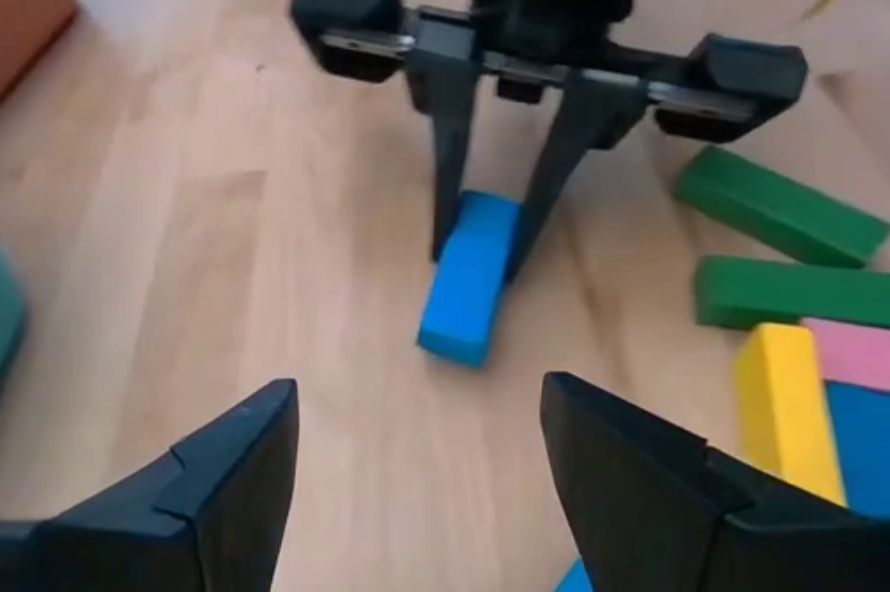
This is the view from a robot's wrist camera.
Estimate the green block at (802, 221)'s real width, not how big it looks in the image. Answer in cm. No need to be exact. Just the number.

3

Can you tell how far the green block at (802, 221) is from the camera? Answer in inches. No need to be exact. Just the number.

9

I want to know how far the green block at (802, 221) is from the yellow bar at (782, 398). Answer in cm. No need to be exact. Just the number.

9

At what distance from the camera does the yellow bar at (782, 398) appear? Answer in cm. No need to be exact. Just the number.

17

